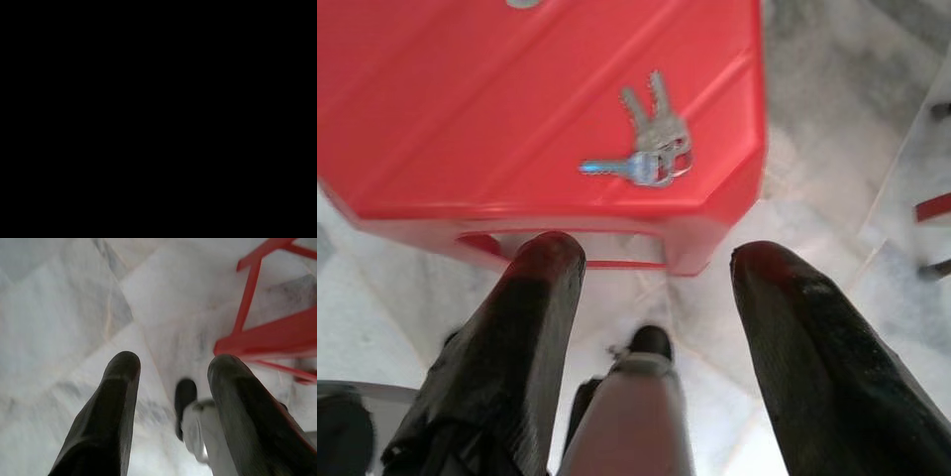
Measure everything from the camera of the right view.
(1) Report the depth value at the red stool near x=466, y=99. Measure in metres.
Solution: approx. 0.23 m
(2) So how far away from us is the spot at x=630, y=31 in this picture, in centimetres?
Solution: approx. 23 cm
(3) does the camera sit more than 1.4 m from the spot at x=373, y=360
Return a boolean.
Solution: false
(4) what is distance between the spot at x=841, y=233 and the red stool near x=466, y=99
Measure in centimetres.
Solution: approx. 63 cm
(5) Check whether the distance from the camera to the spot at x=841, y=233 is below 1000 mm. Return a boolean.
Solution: true
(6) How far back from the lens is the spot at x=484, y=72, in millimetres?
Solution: approx. 230 mm
